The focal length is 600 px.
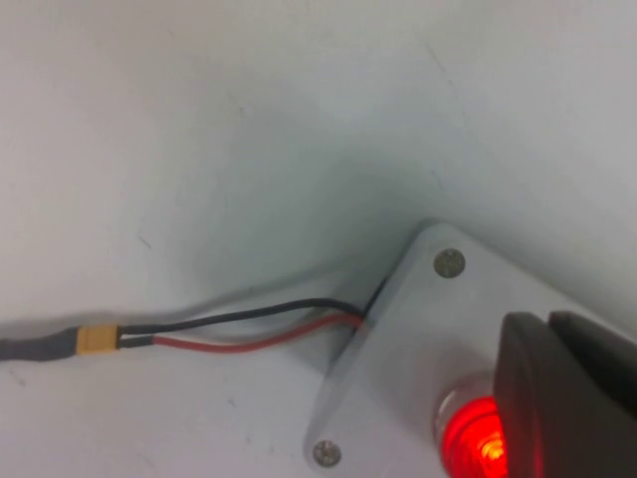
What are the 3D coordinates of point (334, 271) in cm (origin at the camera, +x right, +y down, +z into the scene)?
(0.9, 0.9, 21.9)

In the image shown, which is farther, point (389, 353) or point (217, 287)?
point (217, 287)

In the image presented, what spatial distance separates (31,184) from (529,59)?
0.613ft

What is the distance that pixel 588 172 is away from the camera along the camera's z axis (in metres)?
0.202

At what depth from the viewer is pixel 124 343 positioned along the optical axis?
0.764 feet

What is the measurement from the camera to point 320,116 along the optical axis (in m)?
0.214

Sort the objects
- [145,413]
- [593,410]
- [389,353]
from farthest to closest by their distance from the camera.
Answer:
[145,413], [389,353], [593,410]

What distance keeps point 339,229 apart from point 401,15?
0.076 meters

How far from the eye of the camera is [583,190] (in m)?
0.203

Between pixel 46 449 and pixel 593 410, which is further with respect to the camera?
pixel 46 449

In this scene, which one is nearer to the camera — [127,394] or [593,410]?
[593,410]

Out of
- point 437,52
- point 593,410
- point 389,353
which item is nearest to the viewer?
point 593,410

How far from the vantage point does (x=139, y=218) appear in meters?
0.228

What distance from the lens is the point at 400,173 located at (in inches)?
8.33

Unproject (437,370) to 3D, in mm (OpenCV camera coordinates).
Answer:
(33, 32, 156)

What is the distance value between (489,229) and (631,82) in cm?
6.5

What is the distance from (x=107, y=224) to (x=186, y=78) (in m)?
0.063

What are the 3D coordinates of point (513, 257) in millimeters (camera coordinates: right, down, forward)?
(70, 4, 209)

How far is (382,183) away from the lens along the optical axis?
0.213 metres

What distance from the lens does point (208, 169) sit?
0.222m

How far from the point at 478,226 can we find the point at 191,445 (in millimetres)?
137

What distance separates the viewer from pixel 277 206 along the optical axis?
0.220 m

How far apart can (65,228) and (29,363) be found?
5.8cm
